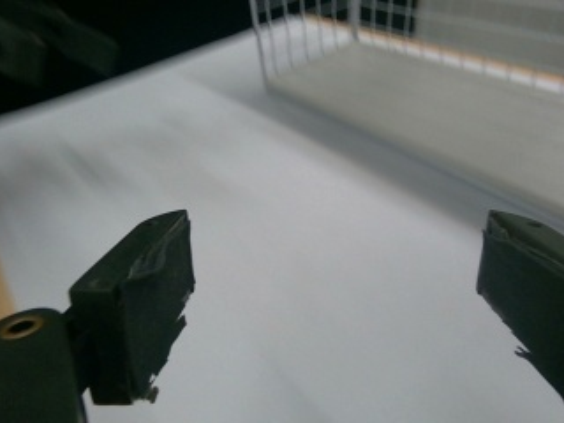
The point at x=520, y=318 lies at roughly 76 mm from the camera.
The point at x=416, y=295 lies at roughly 222 mm from the camera.
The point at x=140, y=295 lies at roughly 72 mm from the camera.
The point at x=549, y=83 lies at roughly 356 mm from the camera.
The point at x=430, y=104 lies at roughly 354 mm from the camera.
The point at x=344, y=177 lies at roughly 308 mm from the camera.
